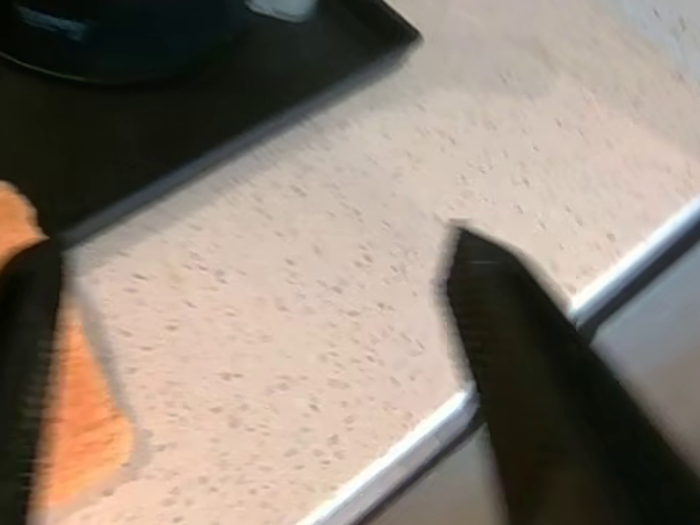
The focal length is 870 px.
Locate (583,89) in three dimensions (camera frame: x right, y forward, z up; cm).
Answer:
(10.6, 43.2, 8.0)

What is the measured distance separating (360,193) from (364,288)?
0.046 m

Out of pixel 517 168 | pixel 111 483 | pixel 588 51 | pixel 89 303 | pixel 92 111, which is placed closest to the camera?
pixel 111 483

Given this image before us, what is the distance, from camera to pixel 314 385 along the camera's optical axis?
315 millimetres

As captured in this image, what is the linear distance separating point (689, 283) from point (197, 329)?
335 millimetres

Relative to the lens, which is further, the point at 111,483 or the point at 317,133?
the point at 317,133

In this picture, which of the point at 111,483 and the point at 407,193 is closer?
the point at 111,483

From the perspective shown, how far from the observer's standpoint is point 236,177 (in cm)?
35.6

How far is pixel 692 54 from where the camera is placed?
0.452m

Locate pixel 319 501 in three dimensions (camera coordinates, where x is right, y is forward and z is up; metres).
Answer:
(-0.011, 0.293, -0.081)

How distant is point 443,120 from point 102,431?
21.3 centimetres

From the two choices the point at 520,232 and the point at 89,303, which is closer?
the point at 89,303

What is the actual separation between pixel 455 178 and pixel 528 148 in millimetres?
41

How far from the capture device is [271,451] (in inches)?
11.68

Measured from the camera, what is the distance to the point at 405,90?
1.327 ft

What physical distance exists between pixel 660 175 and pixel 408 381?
164 mm

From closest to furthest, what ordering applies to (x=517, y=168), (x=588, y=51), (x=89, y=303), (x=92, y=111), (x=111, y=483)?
(x=111, y=483), (x=89, y=303), (x=92, y=111), (x=517, y=168), (x=588, y=51)

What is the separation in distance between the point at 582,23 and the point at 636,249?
13.3cm

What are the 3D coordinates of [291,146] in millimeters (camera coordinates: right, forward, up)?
(-26, 373, 50)

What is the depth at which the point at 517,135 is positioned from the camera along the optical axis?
1.332 ft

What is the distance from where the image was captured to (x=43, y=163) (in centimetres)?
32.5

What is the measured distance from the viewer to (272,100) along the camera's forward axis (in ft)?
1.223

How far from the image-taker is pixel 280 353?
318 millimetres
